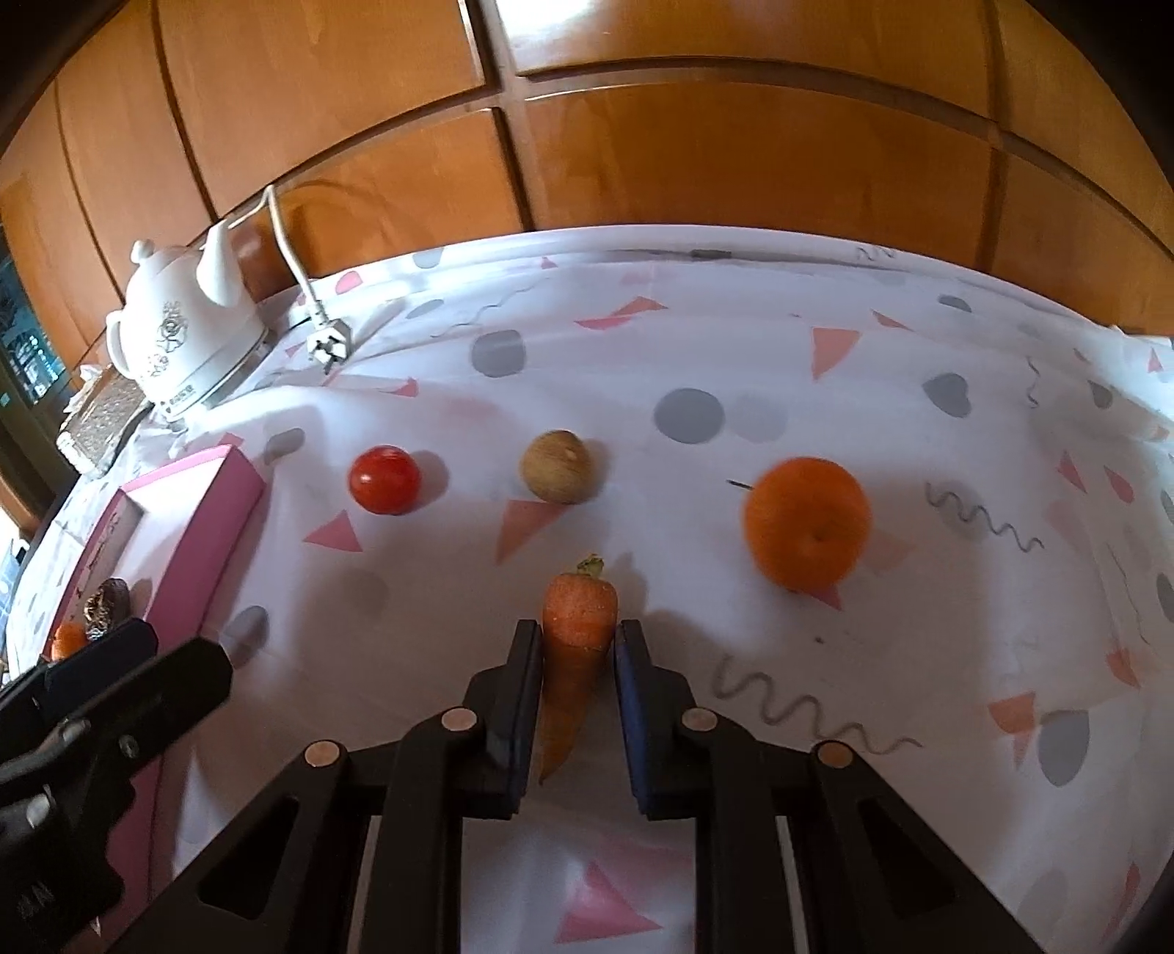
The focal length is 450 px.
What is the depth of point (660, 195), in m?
0.271
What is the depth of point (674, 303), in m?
0.245
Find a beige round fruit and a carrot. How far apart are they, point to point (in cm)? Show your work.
Beige round fruit: at (556, 468), depth: about 15.8 cm
Carrot: at (580, 607), depth: about 11.7 cm
Offset across the image: about 4.1 cm
Depth offset = 15.8 - 11.7 = 4.1 cm
Straight-line distance = sqrt(offset across the image^2 + depth offset^2) = sqrt(4.1^2 + 4.1^2) = 5.8 cm
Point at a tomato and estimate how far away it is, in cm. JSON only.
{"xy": [385, 475], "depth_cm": 16.5}
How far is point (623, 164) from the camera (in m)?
0.258
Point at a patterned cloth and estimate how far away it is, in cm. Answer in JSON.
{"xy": [365, 624], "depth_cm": 14.4}
